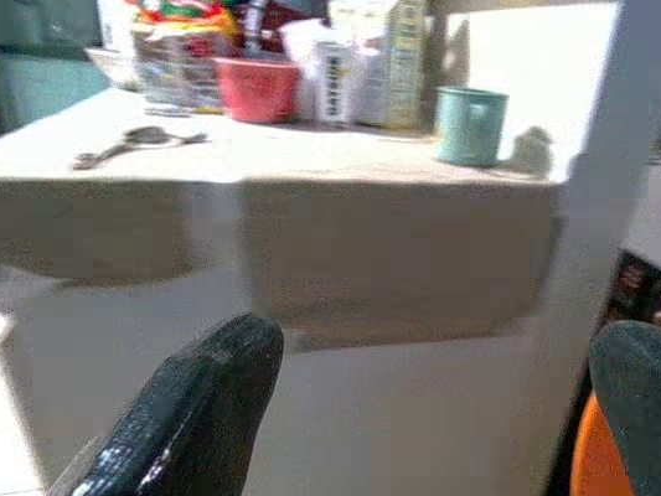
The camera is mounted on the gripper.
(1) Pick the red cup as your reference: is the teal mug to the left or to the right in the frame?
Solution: right
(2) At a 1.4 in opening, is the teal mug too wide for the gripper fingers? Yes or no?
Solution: yes
